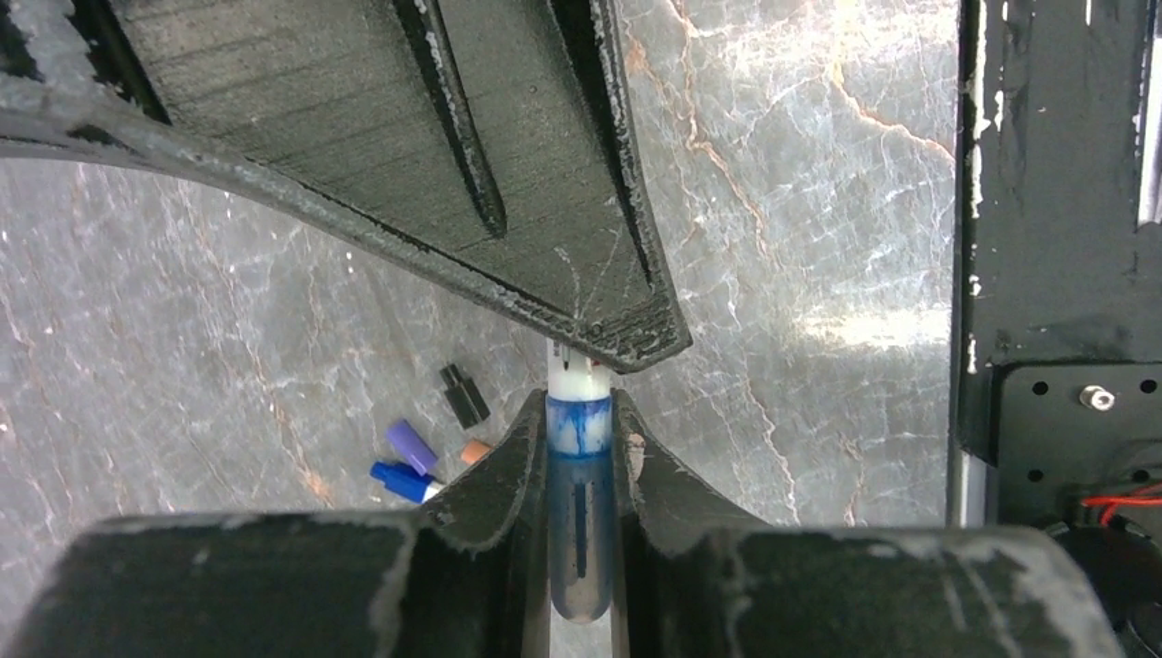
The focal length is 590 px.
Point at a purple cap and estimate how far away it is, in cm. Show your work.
Position in the image: (404, 439)
Opposite edges: (393, 425), (429, 468)
Apparent span = √((429 - 393)² + (468 - 425)²) = 56 px
True span ≈ 3.0 cm
Depth = focal length · true span / apparent span = 590 · 3.0 / 56 = 31.6 cm
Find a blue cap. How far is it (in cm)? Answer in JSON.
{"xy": [404, 483], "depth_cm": 31.5}
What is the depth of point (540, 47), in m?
0.09
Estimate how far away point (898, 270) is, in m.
0.26
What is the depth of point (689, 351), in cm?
28.7
